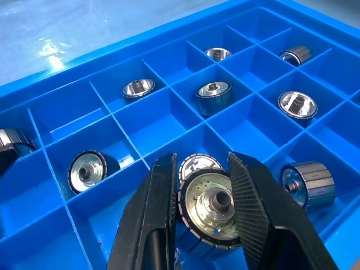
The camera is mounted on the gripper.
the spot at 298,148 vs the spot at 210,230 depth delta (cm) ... 7.6
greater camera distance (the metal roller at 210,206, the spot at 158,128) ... spot at 158,128
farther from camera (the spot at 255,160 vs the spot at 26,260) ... spot at 26,260
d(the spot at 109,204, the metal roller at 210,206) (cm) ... 9.4
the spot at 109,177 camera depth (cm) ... 14.3
